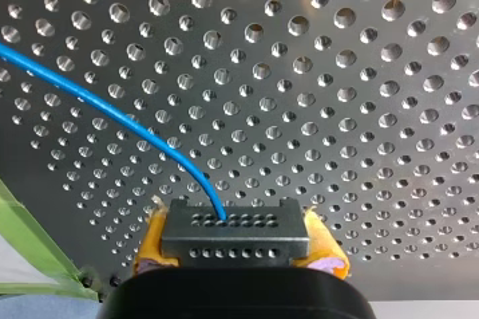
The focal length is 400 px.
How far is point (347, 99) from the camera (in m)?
0.209
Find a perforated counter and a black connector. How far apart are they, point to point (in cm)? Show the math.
Perforated counter: pixel (396, 134), depth ≈ 22.1 cm
Black connector: pixel (234, 227), depth ≈ 11.8 cm
Difference in the image plane ≈ 9.7 cm
Depth difference = 22.1 - 11.8 = 10.3 cm
Straight-line distance = √(difference in the image plane² + depth difference²) = √(9.7² + 10.3²) = 14.1 cm
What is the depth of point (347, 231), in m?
0.286
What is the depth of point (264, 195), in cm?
26.8
